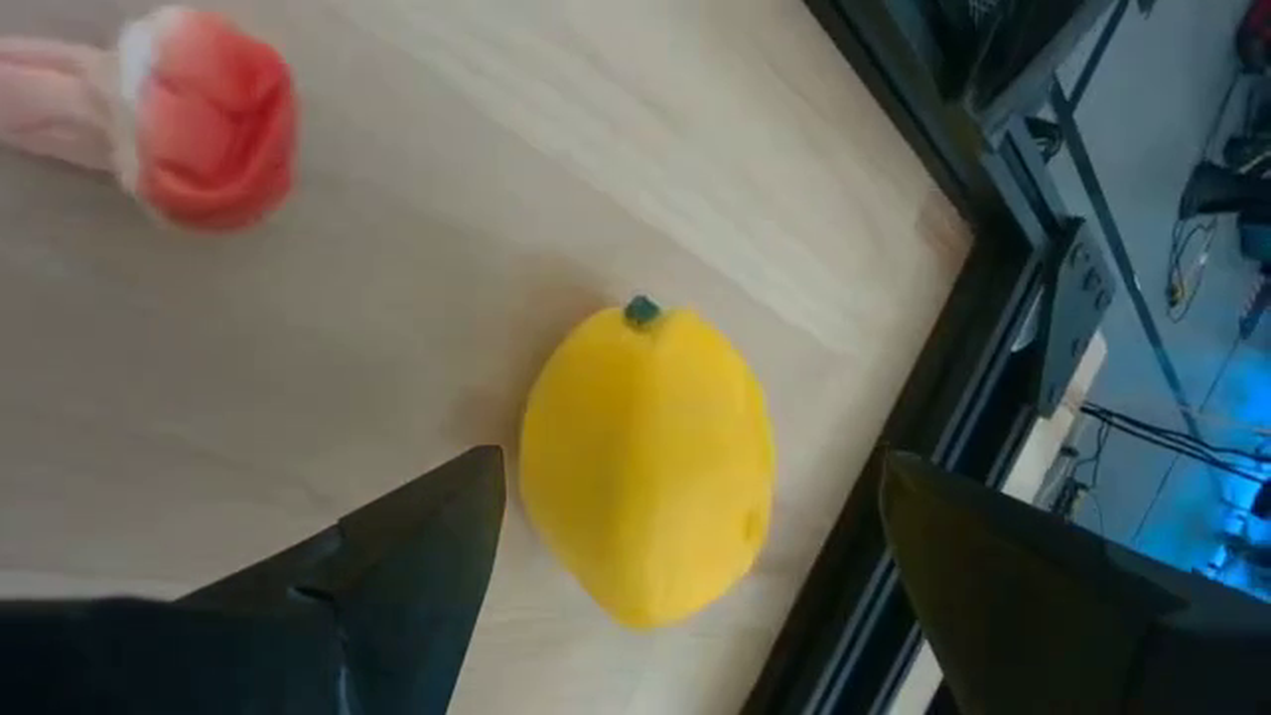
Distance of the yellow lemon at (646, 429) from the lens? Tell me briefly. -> The range from the camera to the yellow lemon at (646, 429) is 10.8 cm.
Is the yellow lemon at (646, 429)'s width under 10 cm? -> yes
